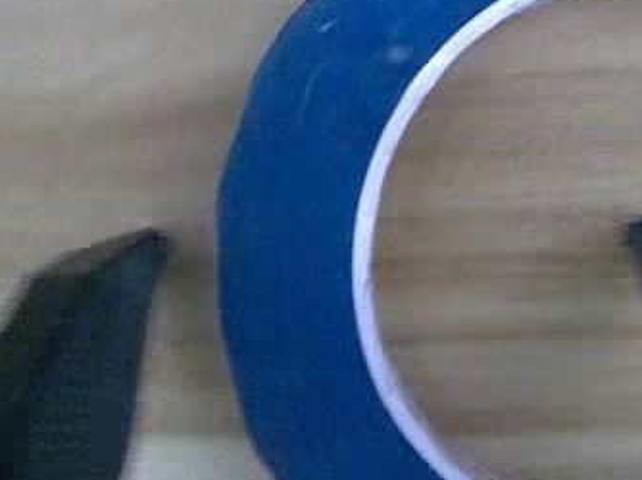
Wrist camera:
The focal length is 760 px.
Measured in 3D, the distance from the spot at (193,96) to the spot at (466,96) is 38 millimetres.
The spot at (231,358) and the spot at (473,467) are 38 millimetres apart.
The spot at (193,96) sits 105 millimetres from the camera.
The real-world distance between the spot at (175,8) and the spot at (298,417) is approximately 58 millimetres.
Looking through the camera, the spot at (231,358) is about 99 millimetres away.
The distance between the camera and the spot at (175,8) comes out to 104 millimetres.
